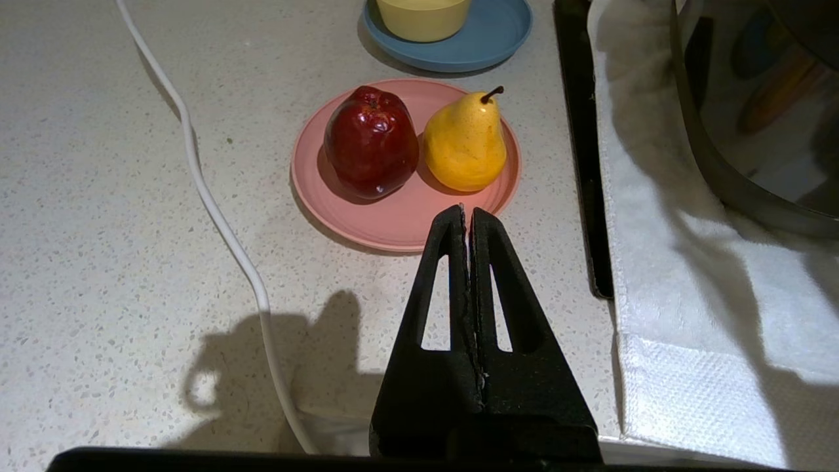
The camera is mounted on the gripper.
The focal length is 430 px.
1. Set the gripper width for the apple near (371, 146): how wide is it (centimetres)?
7.0 cm
